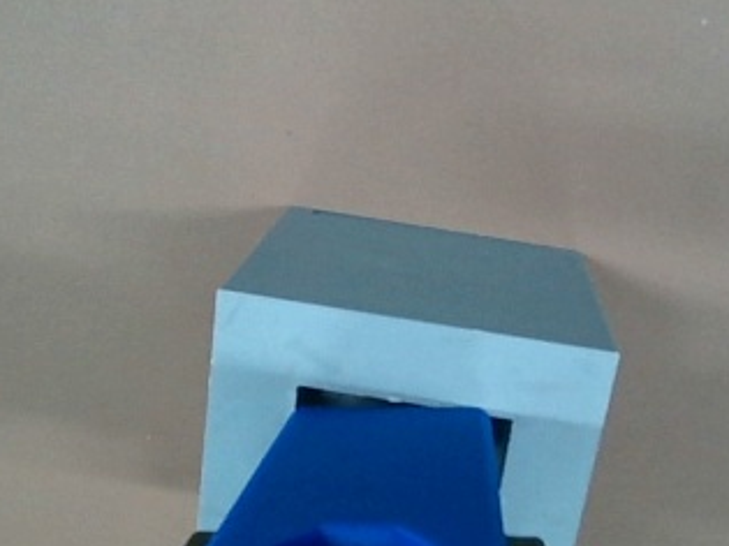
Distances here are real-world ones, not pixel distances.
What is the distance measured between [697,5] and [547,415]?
126 millimetres

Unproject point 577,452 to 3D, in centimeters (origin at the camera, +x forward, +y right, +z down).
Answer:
(20.0, 4.8, 4.1)

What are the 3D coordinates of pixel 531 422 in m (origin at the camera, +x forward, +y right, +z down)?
(0.199, 0.038, 0.034)

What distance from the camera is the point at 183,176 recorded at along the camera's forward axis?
0.271m

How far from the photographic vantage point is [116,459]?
0.303m

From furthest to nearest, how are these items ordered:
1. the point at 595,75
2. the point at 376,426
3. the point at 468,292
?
the point at 595,75 > the point at 468,292 > the point at 376,426

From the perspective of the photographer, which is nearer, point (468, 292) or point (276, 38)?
point (468, 292)

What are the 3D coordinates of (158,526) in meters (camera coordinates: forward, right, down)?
(0.310, -0.069, 0.086)

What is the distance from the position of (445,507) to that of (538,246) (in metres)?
0.131

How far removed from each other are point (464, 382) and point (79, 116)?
0.146m

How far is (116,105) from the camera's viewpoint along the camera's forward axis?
0.267 meters

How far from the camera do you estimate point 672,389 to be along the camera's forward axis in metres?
0.275

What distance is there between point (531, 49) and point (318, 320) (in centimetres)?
10.7

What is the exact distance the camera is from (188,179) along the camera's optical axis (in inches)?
10.68

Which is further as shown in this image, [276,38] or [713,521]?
[713,521]

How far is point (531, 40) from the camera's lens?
248mm

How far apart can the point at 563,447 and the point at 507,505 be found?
0.019 m

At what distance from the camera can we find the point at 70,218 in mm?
279

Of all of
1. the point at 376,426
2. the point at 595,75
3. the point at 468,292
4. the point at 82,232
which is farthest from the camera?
the point at 82,232

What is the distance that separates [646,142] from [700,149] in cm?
1.6

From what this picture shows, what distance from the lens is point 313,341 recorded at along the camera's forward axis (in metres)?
0.197

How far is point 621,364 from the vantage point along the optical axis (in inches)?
10.82

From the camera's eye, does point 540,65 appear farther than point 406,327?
Yes
